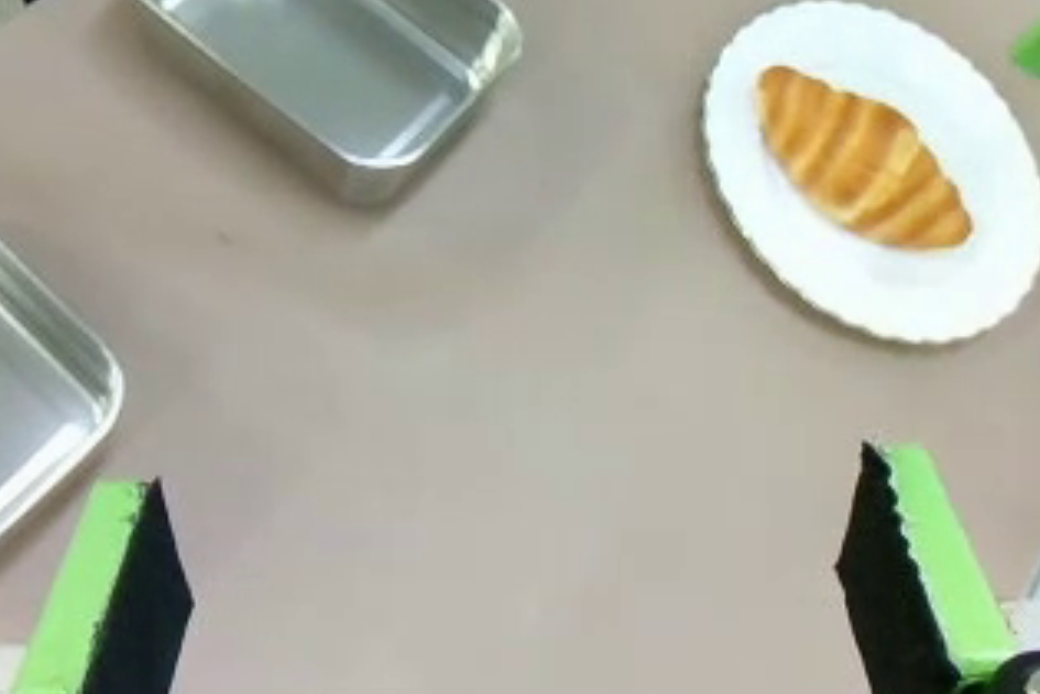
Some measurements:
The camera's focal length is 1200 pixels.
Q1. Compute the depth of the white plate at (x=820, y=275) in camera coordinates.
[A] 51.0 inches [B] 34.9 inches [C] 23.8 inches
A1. C

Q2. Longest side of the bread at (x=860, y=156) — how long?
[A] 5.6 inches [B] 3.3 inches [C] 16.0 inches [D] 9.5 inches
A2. A

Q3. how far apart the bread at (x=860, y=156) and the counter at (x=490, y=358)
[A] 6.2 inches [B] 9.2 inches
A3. B

